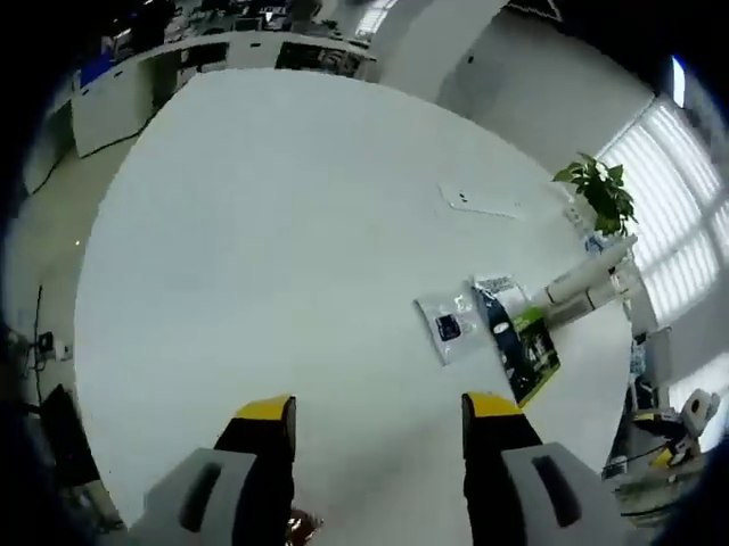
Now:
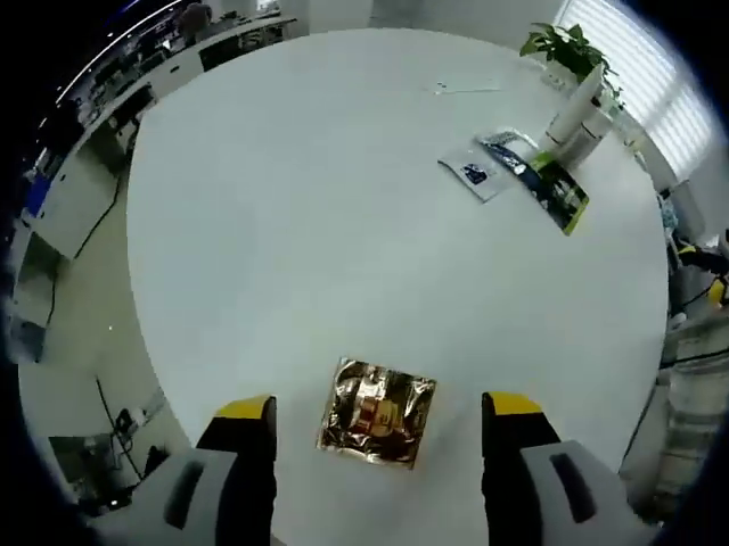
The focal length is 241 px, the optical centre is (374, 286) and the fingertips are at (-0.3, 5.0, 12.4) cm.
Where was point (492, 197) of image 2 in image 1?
[456, 360]
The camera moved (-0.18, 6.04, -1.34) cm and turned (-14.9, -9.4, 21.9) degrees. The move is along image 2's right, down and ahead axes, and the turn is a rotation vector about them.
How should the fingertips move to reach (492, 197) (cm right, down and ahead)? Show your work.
Same point in image 1: (456, 360)
Lens distortion: too large to triangulate
Estimated depth ≈ 18.6 cm
Right of the camera ≈ 10.5 cm
Down from the camera ≈ -8.0 cm
From the fingertips = (right, down, depth) - fingertips = (10.5, -8.0, 18.6) - (-0.3, 5.0, 12.4) = (10.8, -13.0, 6.2) cm
Is that point where the fingertips would close? no
